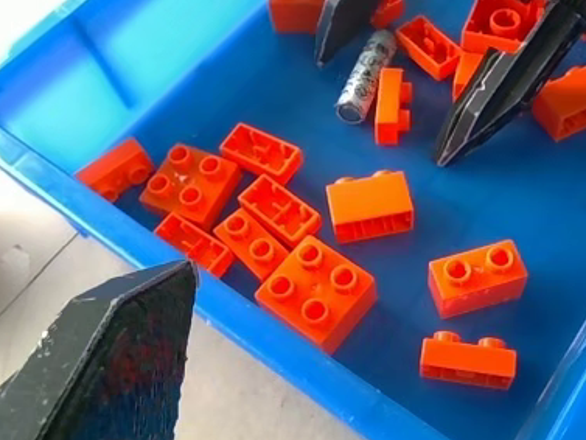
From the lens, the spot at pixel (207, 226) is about 240 millimetres away.
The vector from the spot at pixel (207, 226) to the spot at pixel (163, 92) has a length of 77 millimetres.
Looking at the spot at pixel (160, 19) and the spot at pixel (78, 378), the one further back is the spot at pixel (160, 19).
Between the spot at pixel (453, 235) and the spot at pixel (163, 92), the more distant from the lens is the spot at pixel (163, 92).
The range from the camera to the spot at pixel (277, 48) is 287 millimetres.
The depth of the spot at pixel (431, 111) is 253 millimetres.
